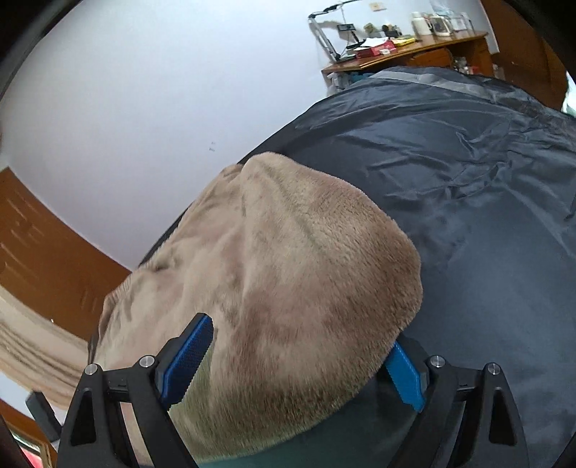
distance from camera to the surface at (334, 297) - 8.6 centimeters
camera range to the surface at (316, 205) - 10.7 centimeters
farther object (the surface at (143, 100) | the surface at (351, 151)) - the surface at (143, 100)
